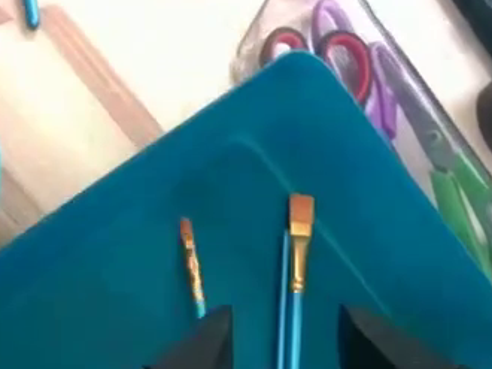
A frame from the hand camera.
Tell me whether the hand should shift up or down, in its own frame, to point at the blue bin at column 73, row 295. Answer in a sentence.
To aim directly at the blue bin at column 73, row 295, the end effector must shift, in its own frame, down.
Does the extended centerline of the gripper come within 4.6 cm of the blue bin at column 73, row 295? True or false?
False
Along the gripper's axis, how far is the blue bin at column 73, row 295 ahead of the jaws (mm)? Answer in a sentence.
Ignoring sideways offset, the blue bin at column 73, row 295 is ahead of the fingertips along the gripper's axis by 92 mm.
